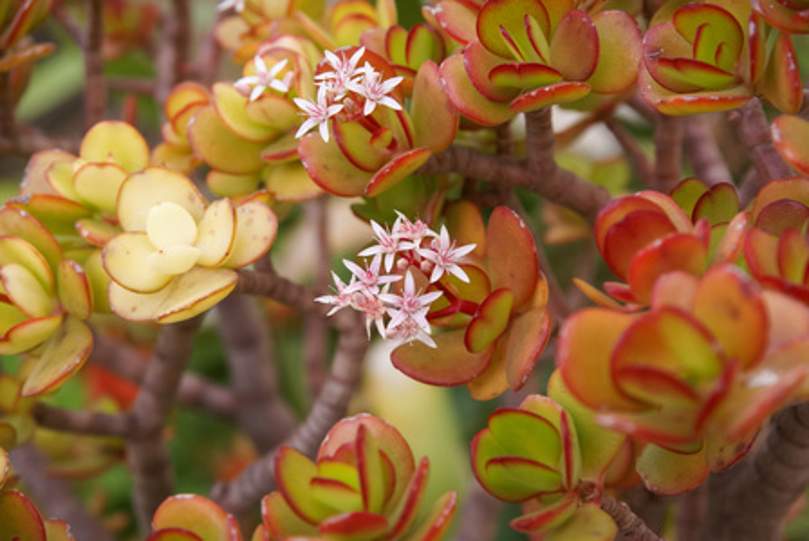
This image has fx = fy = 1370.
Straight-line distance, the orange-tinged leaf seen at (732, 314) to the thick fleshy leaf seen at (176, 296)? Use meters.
That's roughly 0.198m.

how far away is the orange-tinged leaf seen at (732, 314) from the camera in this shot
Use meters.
Somewhere near 0.391m.

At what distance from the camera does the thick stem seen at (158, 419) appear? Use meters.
That's 0.635m.

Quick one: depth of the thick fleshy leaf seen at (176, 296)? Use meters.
Looks like 0.485m.

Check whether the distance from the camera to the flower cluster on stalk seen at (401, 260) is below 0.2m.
no

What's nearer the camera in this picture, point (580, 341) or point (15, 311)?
Point (580, 341) is closer to the camera.

